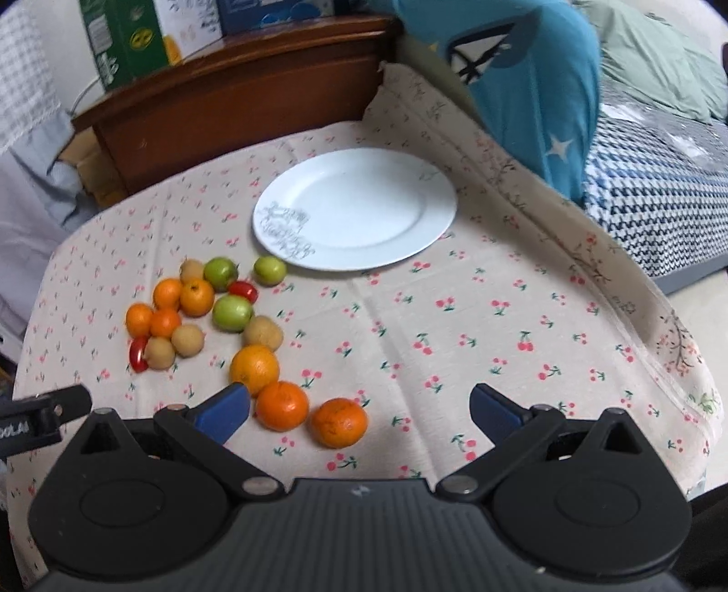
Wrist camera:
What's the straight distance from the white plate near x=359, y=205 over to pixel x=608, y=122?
Approximately 41.0 cm
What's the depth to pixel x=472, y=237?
Approximately 30.1 cm
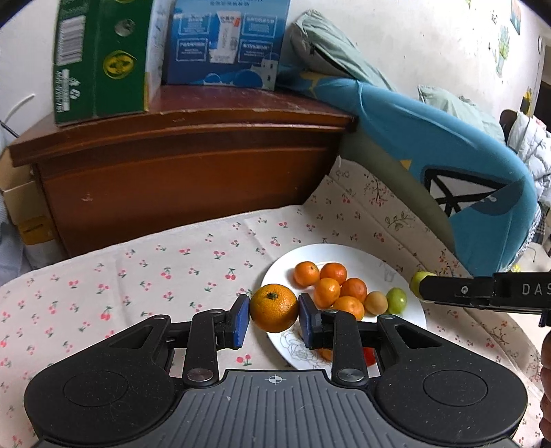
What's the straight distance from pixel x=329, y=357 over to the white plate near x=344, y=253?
Approximately 16.5 cm
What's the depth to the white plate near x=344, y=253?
Approximately 35.1 cm
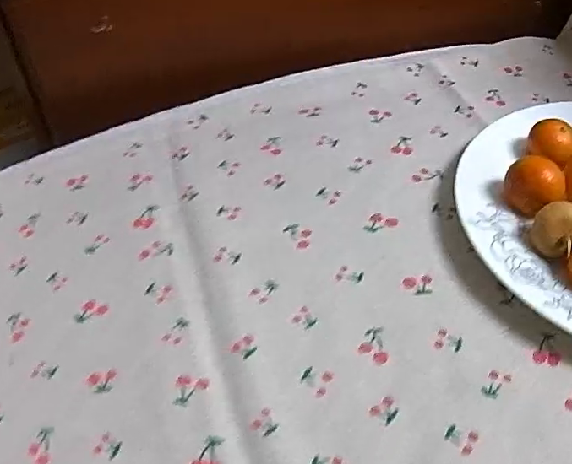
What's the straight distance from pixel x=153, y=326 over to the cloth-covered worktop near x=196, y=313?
Approximately 2.2 cm
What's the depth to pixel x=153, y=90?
Approximately 44.4 cm
